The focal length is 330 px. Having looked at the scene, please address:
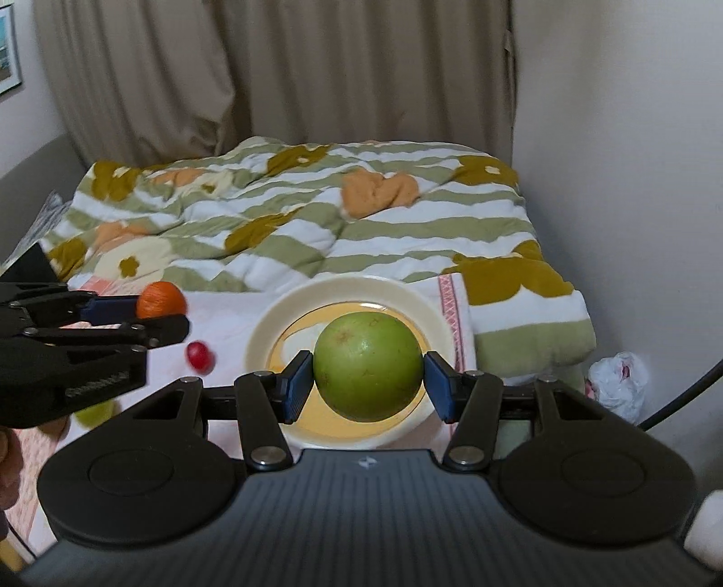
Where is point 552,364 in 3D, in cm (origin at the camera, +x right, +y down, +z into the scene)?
(28.7, 13.4, 45.2)

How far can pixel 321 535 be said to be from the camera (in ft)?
0.12

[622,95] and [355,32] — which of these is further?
[355,32]

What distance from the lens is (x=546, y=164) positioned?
0.92m

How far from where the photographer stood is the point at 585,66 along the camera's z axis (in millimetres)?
574

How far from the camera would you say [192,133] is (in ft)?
4.13

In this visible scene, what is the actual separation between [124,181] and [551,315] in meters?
1.34

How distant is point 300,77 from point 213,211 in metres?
0.72

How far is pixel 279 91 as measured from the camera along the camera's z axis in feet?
4.03

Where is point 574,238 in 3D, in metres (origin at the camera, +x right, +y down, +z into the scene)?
(0.579, -0.110, 0.807)

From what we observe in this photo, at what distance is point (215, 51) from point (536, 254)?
1294 millimetres

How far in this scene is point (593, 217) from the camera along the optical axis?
0.70m

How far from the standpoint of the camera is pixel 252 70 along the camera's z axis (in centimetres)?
112.8

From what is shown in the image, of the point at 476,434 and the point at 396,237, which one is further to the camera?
the point at 396,237

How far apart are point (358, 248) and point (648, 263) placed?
2.127 ft

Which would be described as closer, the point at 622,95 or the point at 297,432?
the point at 297,432

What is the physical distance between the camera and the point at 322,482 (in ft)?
0.17
